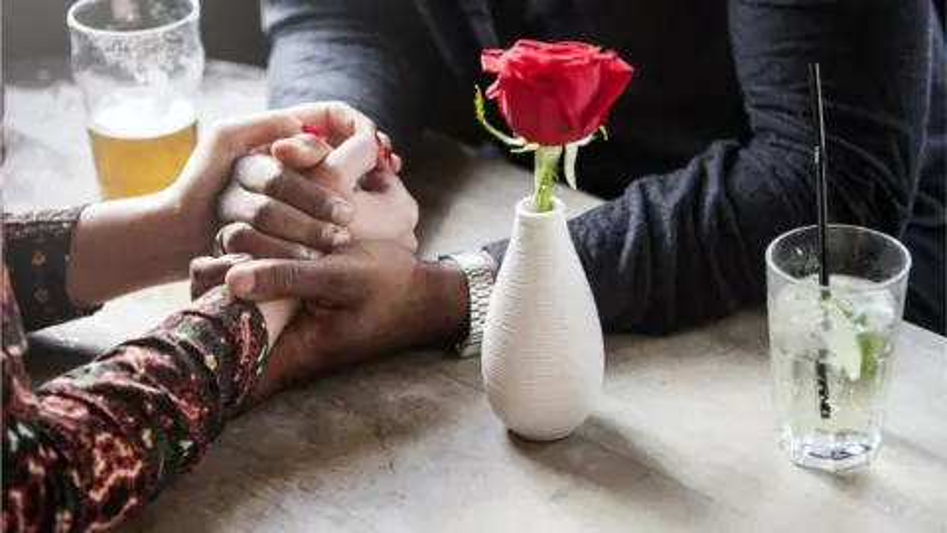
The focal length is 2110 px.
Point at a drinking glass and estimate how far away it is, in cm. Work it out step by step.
Position in the image: (833, 342)
Edges: (827, 468), (841, 226)
Size in the image = sqrt((841 - 827)^2 + (468 - 226)^2) = 242 px
Real size: about 12.8 cm
Distance from the camera = focal length * real size / size in the image = 2110 * 12.8 / 242 = 111.6 cm
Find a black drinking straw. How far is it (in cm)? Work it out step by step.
Position in the image: (821, 210)
Edges: (817, 64), (825, 415)
Size in the image = sqrt((825 - 817)^2 + (415 - 64)^2) = 351 px
Real size: about 18.6 cm
Distance from the camera = focal length * real size / size in the image = 2110 * 18.6 / 351 = 111.8 cm
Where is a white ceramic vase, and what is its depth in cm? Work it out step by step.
Position in the image: (543, 330)
Edges: (531, 198), (543, 439)
Size in the image = sqrt((543 - 531)^2 + (439 - 198)^2) = 241 px
Real size: about 12.7 cm
Distance from the camera = focal length * real size / size in the image = 2110 * 12.7 / 241 = 111.2 cm
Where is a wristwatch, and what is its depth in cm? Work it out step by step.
Position in the image: (476, 297)
Edges: (472, 356), (478, 253)
Size in the image = sqrt((478 - 472)^2 + (356 - 253)^2) = 103 px
Real size: about 6.1 cm
Distance from the camera = focal length * real size / size in the image = 2110 * 6.1 / 103 = 125.0 cm
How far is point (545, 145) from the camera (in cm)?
106.5
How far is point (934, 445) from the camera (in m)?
1.14
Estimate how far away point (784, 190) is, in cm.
128.1
